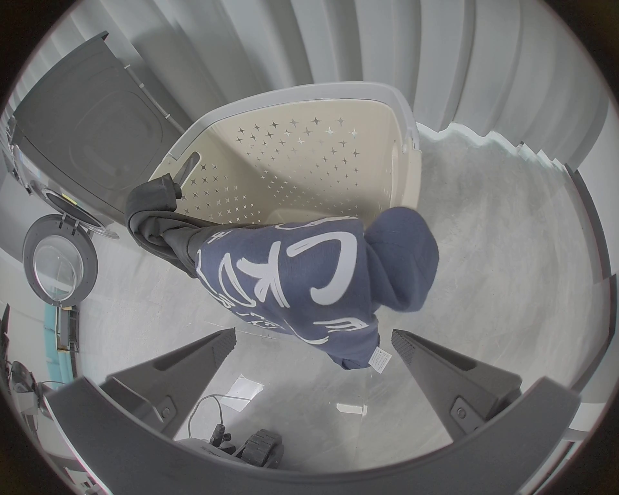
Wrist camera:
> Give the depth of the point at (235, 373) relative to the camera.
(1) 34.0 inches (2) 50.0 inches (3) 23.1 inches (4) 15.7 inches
(4)
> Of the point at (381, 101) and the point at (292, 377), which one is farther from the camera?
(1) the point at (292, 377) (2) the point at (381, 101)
(1)
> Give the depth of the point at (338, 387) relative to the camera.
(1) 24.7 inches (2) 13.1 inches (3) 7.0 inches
(2)
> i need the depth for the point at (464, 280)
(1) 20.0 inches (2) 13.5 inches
(2)
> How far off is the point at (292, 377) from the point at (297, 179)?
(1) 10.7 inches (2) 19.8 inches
(2)
